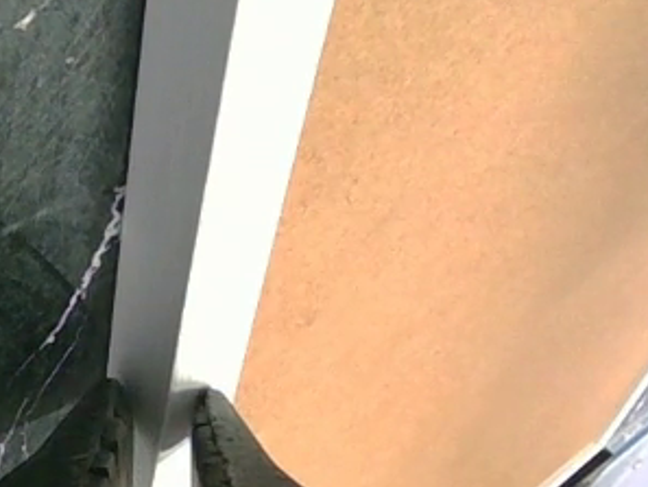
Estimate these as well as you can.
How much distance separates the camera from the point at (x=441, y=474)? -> The point at (x=441, y=474) sits about 0.305 m away.
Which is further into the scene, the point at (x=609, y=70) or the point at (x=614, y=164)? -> The point at (x=614, y=164) is more distant.
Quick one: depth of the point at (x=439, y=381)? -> It's about 0.241 m away.
